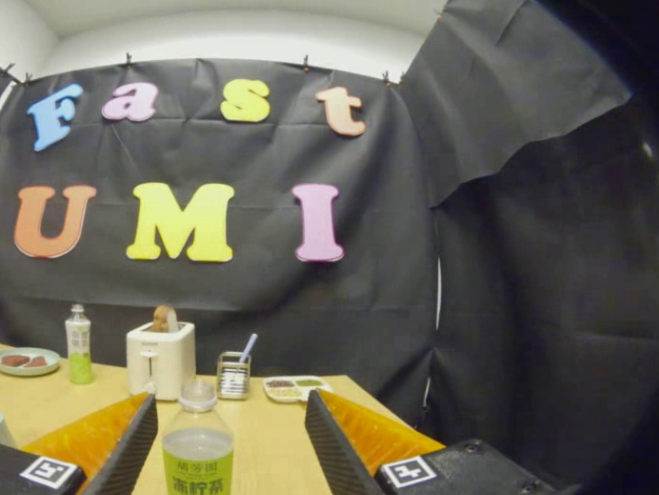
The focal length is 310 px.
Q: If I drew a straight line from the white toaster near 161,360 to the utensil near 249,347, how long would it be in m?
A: 0.207
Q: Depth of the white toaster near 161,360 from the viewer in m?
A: 0.493
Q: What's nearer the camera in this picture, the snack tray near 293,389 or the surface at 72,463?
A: surface at 72,463
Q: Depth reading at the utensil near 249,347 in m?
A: 0.644
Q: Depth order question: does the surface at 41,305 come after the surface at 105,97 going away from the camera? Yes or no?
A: no
